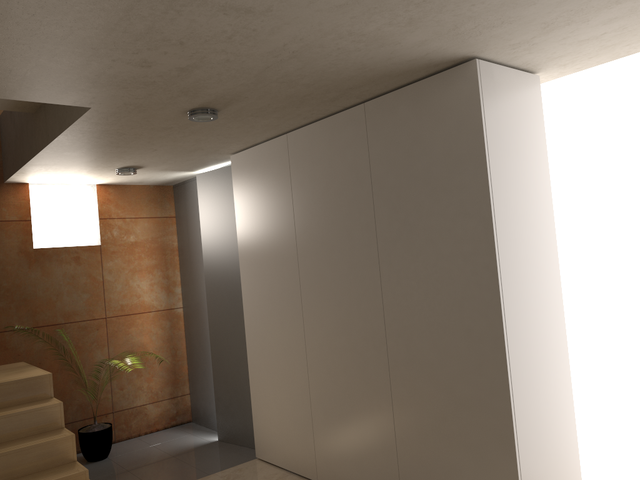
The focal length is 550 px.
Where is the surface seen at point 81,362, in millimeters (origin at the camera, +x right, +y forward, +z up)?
(-2248, 5225, -1158)

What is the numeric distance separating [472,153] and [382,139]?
0.64m

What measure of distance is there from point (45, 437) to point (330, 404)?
6.36 ft

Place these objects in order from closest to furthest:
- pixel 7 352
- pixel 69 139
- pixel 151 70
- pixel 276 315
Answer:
pixel 151 70 < pixel 69 139 < pixel 276 315 < pixel 7 352

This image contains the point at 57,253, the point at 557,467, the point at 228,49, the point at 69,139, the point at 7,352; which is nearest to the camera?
the point at 228,49

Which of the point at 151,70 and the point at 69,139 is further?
the point at 69,139

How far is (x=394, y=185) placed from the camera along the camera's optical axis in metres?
3.19

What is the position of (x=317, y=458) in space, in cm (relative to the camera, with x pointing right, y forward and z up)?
(-2, 387, -152)

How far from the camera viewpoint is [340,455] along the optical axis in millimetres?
3679

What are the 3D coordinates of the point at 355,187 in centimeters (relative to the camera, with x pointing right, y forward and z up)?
(22, 344, 32)

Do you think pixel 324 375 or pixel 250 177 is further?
pixel 250 177

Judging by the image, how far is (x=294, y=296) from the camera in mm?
3991

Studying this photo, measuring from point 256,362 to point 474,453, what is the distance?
205cm

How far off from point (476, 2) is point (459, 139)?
31.8 inches

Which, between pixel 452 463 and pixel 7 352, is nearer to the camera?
pixel 452 463

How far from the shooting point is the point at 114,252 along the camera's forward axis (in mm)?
5506

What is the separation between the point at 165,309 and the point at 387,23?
432 cm

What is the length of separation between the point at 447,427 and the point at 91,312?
12.2 ft

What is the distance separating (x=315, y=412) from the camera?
3865 millimetres

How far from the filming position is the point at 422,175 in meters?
3.03

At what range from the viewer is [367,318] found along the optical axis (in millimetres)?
3412

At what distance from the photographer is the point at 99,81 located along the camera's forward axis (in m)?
2.62

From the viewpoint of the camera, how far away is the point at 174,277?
19.3ft
